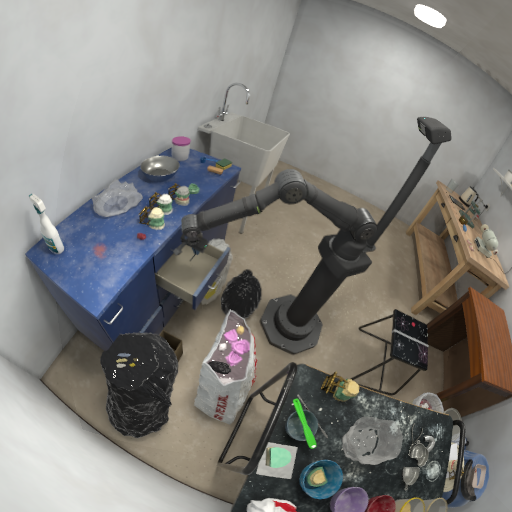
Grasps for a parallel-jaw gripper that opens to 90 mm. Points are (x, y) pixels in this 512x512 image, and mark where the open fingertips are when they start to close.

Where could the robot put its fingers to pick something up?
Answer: [[275, 442], [279, 469]]

